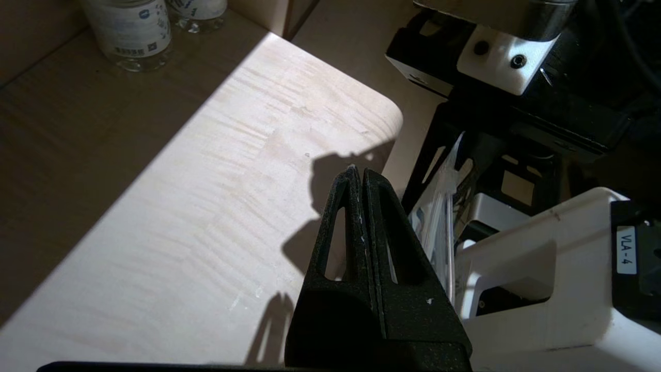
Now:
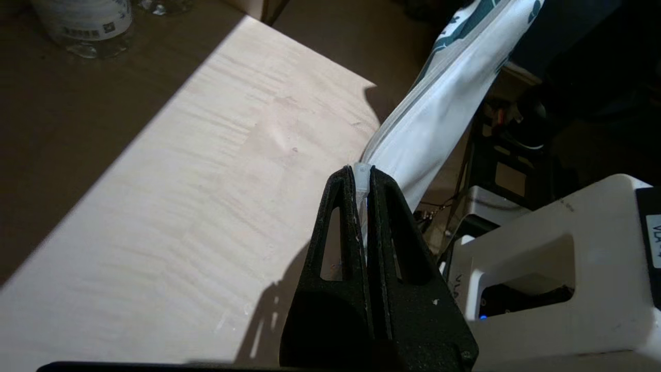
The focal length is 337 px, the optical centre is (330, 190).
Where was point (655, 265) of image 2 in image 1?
[618, 271]
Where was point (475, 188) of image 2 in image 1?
[480, 195]
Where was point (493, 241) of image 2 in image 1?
[491, 246]
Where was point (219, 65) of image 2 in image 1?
[243, 78]
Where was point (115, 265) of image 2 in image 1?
[150, 249]
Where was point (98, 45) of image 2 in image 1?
[142, 60]
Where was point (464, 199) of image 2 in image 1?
[469, 205]
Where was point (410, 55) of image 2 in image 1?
hidden
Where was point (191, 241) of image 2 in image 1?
[213, 231]
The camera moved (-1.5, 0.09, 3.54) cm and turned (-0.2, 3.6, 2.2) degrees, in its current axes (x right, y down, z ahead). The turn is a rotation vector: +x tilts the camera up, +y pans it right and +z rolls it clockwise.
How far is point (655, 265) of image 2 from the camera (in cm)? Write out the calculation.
Same point in image 1: (618, 271)
Lens distortion: small
Corrected for the turn = (618, 271) rotated by (0.2, -3.6, -2.2) degrees = (586, 256)
Shift in x = 586 - 655 = -69 px
Pixels from centre = 586 - 330 = 256 px
Depth = (focal length · move right - pixels from centre · move ahead) / shift = (337 · (-1.5) - 256 · 3.54) / (-69) = (-505.5 - 906.24) / (-69) = -1411.74 / (-69) = 20.5 cm
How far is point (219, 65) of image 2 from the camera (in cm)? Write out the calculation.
Same point in image 1: (243, 78)
Lens distortion: small
Corrected for the turn = (243, 78) rotated by (0.2, -3.6, -2.2) degrees = (216, 78)
Shift in y = 78 - 65 = 13 px
Pixels from centre = 78 - 190 = -112 px
Depth = (focal length · move down - pixels from centre · move ahead) / shift = (337 · 0.09 - (-112) · 3.54) / 13 = (30.33 - (-396.48)) / 13 = 426.81 / 13 = 32.8 cm
